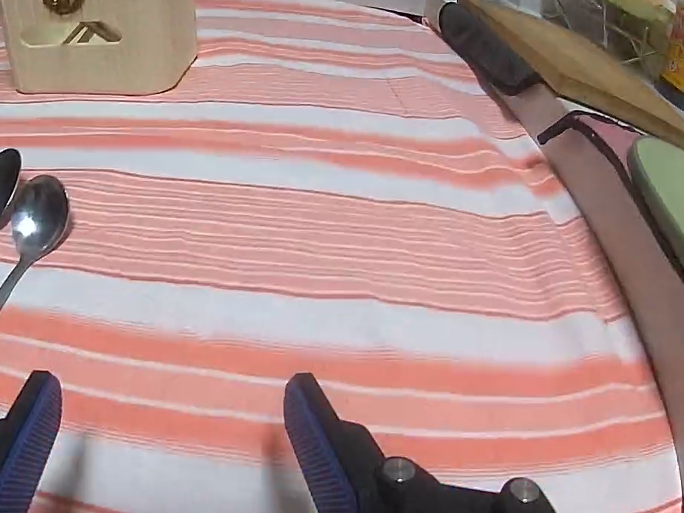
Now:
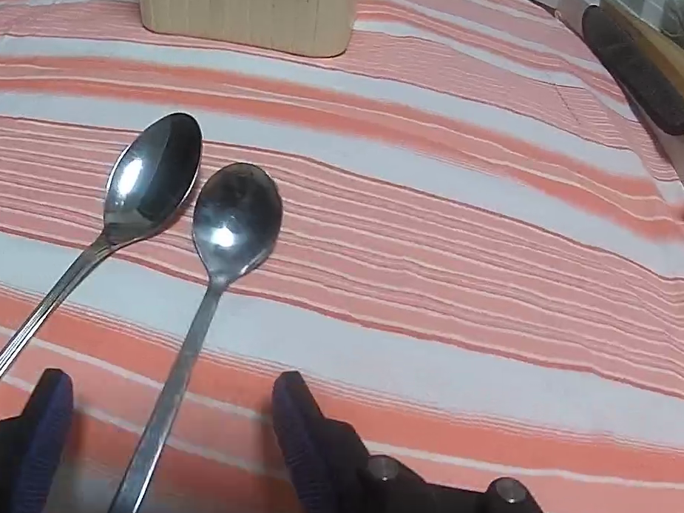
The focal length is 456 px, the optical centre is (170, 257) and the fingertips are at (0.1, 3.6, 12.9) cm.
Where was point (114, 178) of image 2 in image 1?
out of view
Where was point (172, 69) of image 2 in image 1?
[28, 121]
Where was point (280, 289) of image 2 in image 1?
[69, 261]
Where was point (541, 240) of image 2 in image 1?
[328, 202]
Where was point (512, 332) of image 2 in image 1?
[280, 273]
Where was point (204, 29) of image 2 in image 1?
[58, 85]
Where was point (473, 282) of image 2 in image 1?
[244, 241]
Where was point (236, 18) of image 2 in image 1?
[80, 73]
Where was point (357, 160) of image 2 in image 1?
[154, 166]
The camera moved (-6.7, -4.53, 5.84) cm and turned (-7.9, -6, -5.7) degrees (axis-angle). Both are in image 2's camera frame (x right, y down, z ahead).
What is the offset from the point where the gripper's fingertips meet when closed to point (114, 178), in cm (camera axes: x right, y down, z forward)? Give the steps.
Same point in image 1: out of view, so can't triangulate
Estimated depth ≈ 19.5 cm
Right of the camera = (x − centre x) × depth / focal length = (114 − 170) × 19.5 / 456 = -2.4 cm
Down from the camera = (y − centre y) × depth / focal length = (178 − 257) × 19.5 / 456 = -3.4 cm
From the fingertips = (right, down, depth) − fingertips = (-2.4, -3.4, 19.5) − (0.1, 3.6, 12.9) = (-2.5, -7.0, 6.6) cm
Would the fingertips close on that exact spot? no
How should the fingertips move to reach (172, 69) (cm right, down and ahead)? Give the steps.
Same point in image 1: (28, 121)
Lens distortion: too large to triangulate
Estimated depth ≈ 27.7 cm
Right of the camera ≈ 0.1 cm
Down from the camera ≈ -12.1 cm
From the fingertips = (right, down, depth) − fingertips = (0.1, -12.1, 27.7) − (0.1, 3.6, 12.9) = (0.0, -15.7, 14.8) cm
Would the fingertips close on that exact spot? no
